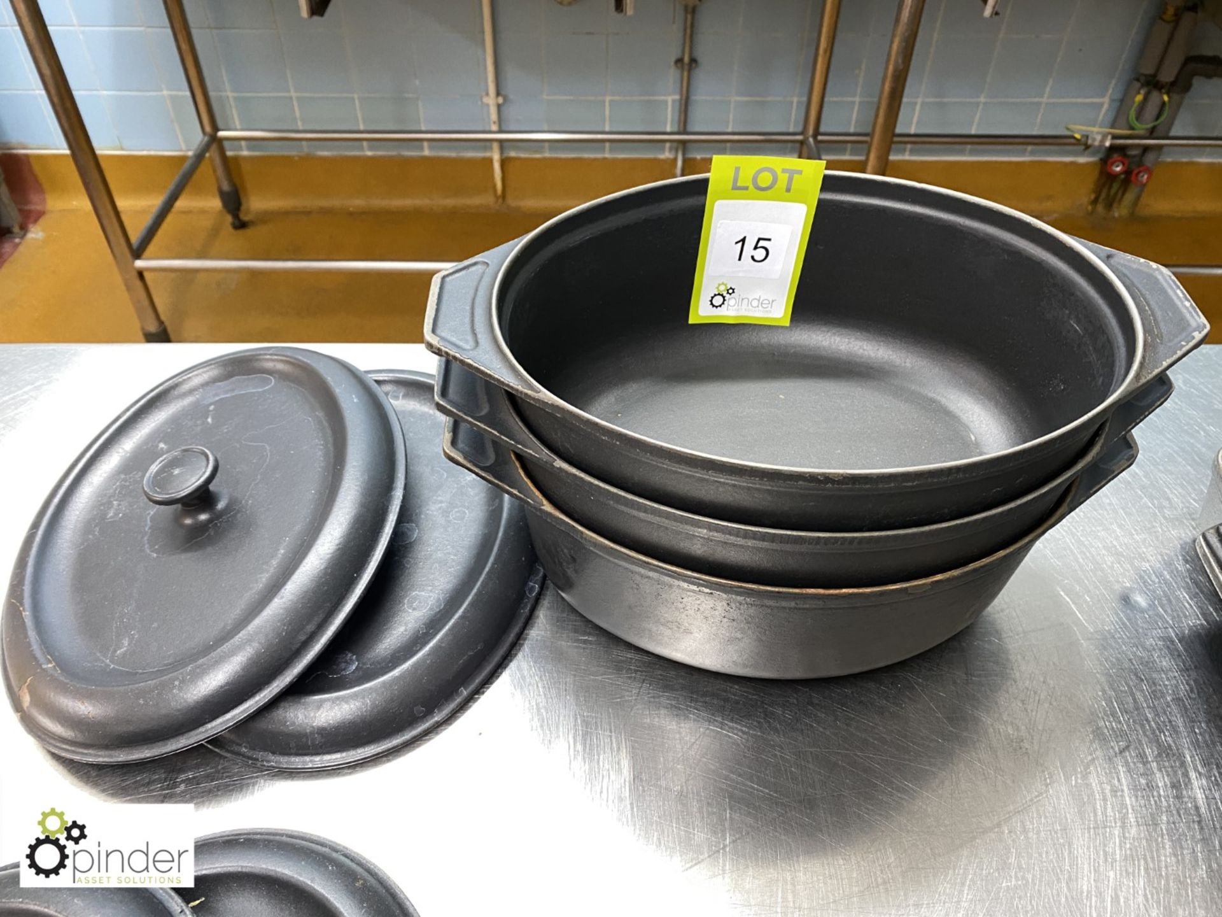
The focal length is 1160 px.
breadth of the yellow lot tag = 60mm
the black cooking pot at (x=823, y=393) max extent = 432mm
the yellow lot tag maximum length = 99mm
